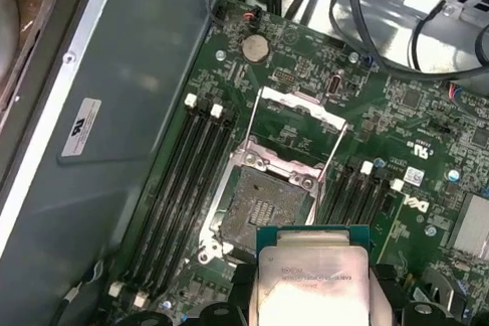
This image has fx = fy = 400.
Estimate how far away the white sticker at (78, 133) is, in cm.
19.7
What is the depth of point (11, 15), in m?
0.317
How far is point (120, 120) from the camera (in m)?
0.230
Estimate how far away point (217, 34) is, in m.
0.305
